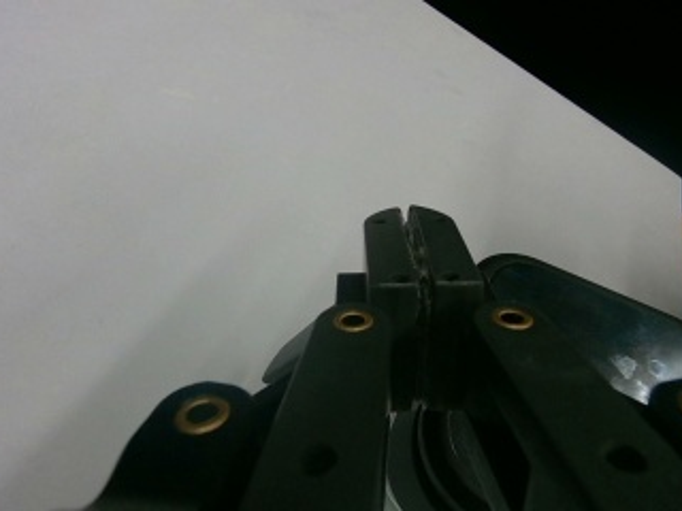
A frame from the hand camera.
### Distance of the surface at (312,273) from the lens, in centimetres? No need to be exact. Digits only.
21

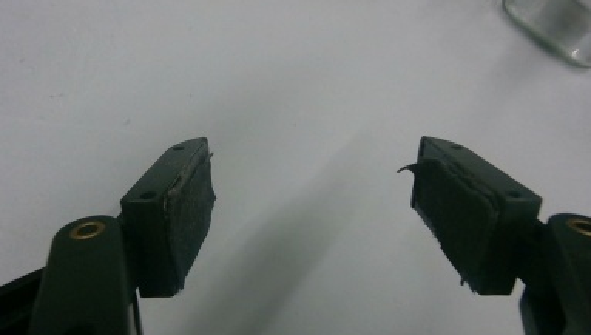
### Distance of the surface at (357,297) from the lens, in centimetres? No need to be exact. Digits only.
13

